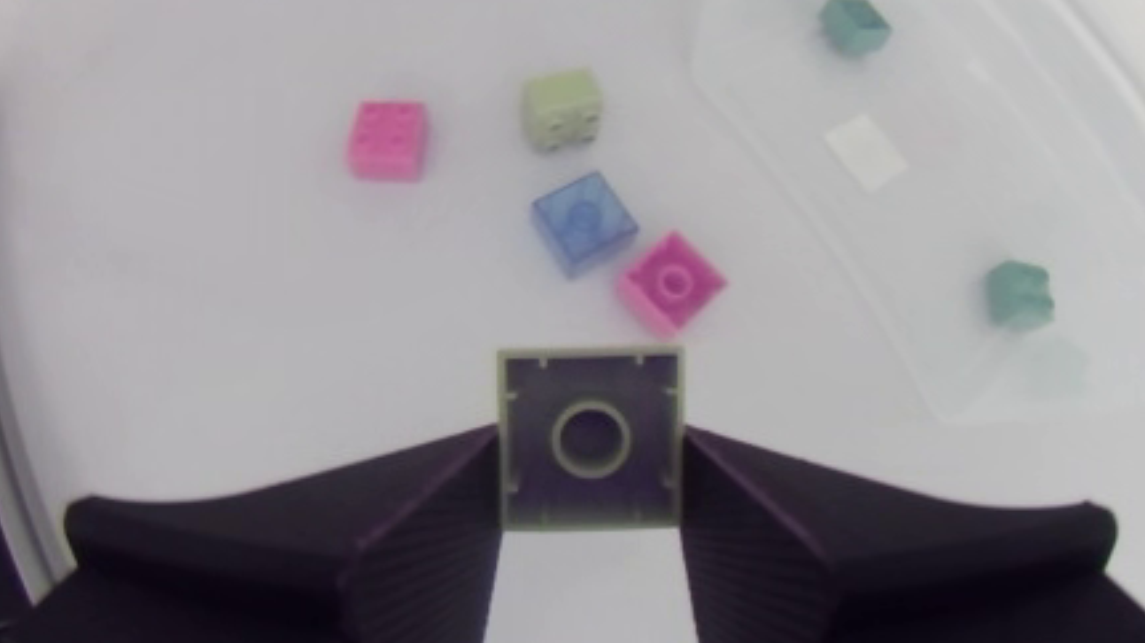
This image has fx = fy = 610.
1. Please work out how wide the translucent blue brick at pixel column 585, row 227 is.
34 millimetres.
